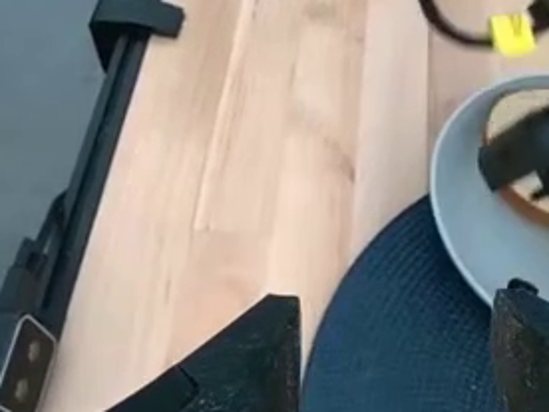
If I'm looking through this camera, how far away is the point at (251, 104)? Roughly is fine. That's 43 centimeters.
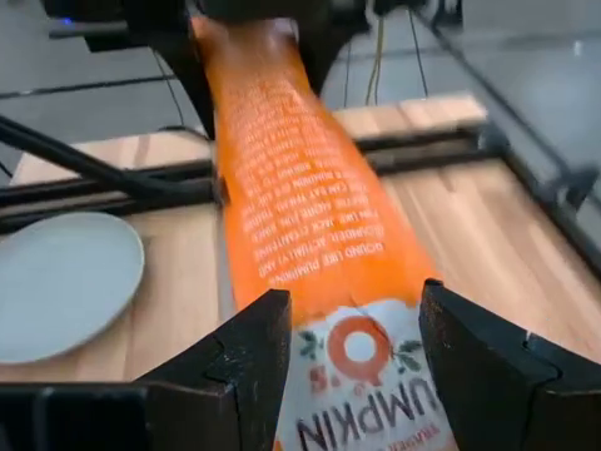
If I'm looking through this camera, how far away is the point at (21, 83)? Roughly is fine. That's 268 centimeters.
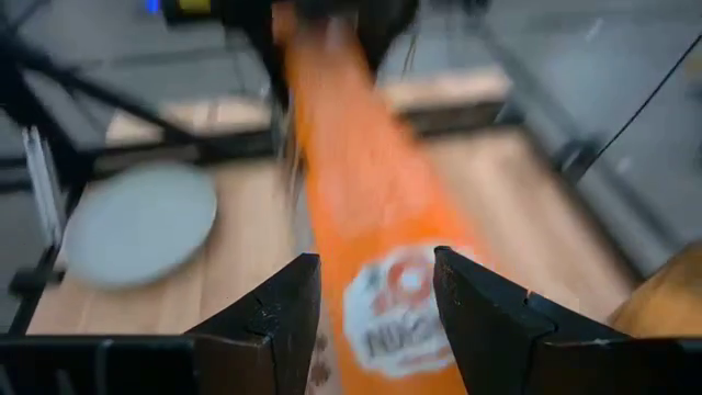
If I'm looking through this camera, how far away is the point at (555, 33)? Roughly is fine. That's 266 centimeters.
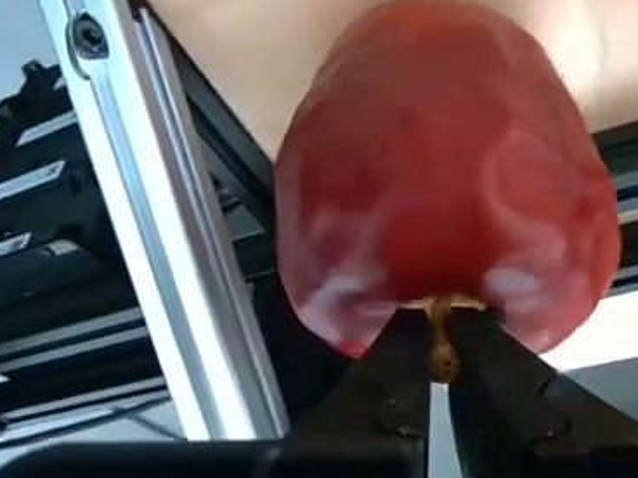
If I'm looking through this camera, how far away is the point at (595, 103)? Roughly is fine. That's 17 centimeters.
